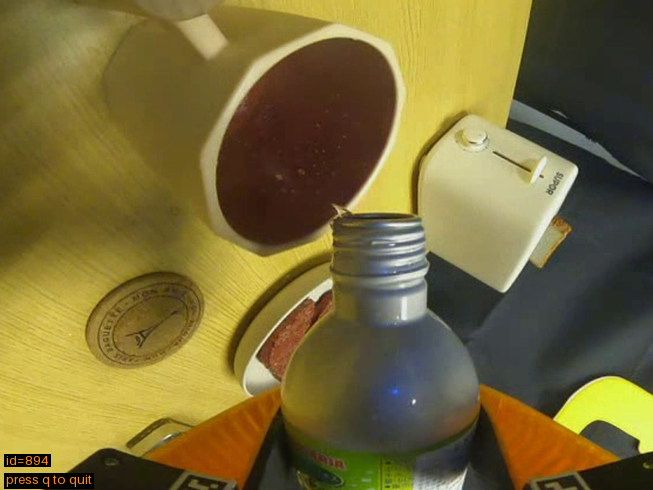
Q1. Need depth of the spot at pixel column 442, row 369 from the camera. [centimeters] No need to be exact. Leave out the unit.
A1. 10

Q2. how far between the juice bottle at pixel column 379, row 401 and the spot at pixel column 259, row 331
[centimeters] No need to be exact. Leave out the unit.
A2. 24

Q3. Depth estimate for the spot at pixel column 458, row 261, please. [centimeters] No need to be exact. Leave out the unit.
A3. 50

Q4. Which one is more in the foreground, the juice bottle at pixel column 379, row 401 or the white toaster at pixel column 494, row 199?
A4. juice bottle

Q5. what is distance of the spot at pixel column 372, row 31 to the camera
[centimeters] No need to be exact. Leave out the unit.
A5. 22

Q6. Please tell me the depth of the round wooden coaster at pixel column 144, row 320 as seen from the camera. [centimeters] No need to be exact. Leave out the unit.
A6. 23

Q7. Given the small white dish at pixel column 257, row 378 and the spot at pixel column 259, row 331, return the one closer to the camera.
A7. spot at pixel column 259, row 331

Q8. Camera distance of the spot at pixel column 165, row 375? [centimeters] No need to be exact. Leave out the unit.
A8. 29

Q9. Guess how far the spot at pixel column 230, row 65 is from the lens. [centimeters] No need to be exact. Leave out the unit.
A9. 8

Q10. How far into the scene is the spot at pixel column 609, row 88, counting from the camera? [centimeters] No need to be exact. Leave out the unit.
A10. 63

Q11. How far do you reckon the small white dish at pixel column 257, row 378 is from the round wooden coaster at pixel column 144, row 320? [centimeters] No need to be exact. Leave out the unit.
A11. 19

